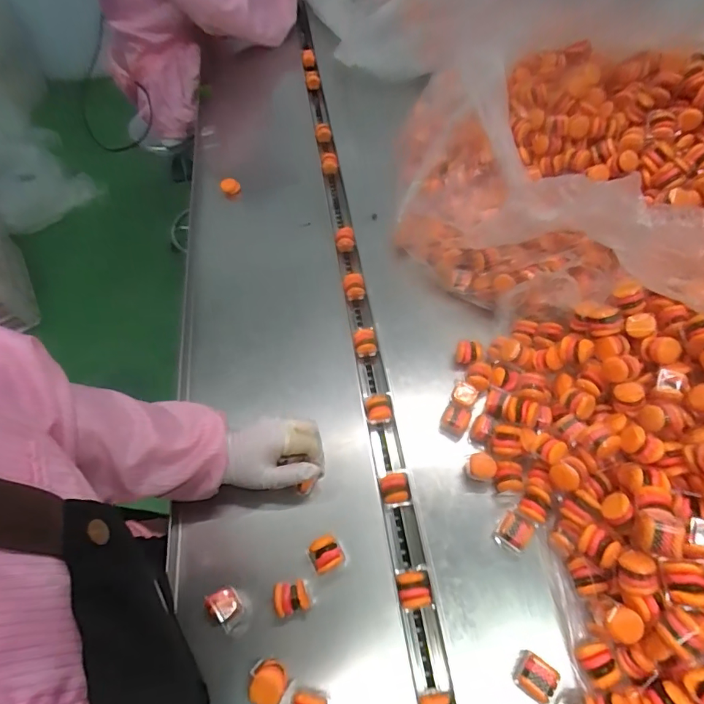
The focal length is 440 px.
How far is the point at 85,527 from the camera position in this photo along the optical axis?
0.821 feet

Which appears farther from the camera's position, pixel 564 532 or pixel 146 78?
pixel 146 78

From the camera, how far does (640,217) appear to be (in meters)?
0.416

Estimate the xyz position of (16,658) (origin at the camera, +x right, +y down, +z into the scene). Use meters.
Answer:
(-0.158, 0.144, 0.206)

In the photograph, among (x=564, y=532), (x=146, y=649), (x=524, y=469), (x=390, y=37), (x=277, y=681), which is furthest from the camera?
(x=390, y=37)

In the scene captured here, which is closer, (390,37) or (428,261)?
(428,261)

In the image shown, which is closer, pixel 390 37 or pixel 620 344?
pixel 620 344

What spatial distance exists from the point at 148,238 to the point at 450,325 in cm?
156.6

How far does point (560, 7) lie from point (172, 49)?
737 millimetres

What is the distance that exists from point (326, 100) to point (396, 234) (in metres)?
0.492

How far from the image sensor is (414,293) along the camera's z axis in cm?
65.6

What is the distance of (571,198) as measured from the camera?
0.480 meters

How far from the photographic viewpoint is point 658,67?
595mm

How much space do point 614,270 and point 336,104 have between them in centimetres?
72.2

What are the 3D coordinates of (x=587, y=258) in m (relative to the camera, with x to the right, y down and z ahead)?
(0.291, -0.116, 0.540)

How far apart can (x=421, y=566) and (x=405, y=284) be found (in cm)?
38.8

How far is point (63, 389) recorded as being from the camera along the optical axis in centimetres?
40.9

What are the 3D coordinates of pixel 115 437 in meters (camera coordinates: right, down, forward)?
(-0.232, 0.084, 0.429)

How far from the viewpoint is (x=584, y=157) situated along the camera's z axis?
590 millimetres

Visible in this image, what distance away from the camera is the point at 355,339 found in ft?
1.963

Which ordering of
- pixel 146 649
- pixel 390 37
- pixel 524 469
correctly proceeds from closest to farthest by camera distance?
pixel 146 649 < pixel 524 469 < pixel 390 37

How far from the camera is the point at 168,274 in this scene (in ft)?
6.198

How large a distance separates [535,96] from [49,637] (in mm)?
793
